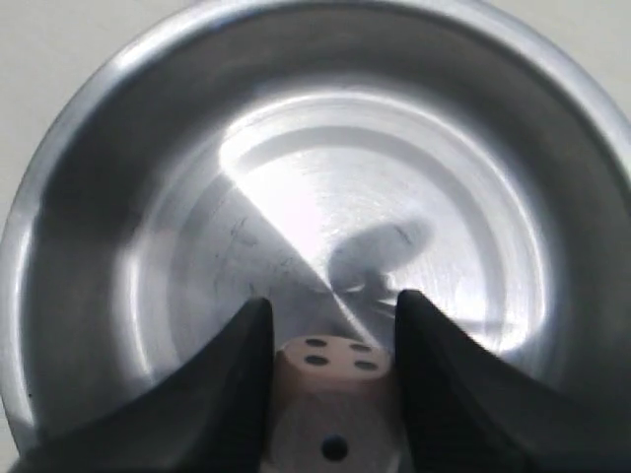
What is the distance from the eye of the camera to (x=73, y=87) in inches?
7.01

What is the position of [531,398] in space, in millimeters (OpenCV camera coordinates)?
(30, 25, 69)

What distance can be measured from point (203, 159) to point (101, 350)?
7.2cm

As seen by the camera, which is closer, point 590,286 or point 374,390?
point 374,390

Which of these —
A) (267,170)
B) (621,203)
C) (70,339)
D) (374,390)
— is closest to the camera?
(374,390)

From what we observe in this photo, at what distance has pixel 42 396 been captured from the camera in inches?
5.40

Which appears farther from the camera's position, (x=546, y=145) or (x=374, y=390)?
(x=546, y=145)

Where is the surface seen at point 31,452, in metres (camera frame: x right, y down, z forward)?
(-0.033, 0.027, 0.056)

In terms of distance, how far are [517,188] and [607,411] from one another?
0.224 feet

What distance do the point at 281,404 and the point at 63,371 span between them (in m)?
0.08

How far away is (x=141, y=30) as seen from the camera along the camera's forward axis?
7.00 inches

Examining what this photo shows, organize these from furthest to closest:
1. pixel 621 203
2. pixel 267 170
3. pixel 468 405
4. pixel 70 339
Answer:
pixel 267 170 > pixel 70 339 > pixel 621 203 > pixel 468 405

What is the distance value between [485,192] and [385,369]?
0.267 feet

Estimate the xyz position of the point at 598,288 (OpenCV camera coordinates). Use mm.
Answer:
(79, 20, 136)

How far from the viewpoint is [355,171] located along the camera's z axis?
0.557ft

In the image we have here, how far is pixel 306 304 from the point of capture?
0.17 meters

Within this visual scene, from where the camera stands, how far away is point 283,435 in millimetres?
95

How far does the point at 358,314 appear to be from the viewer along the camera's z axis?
0.17 meters

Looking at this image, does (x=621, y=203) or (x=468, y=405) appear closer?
(x=468, y=405)

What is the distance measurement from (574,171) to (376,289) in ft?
0.23

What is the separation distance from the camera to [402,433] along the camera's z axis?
4.05 inches

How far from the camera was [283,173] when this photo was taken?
171mm

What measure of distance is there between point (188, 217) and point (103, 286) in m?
0.04
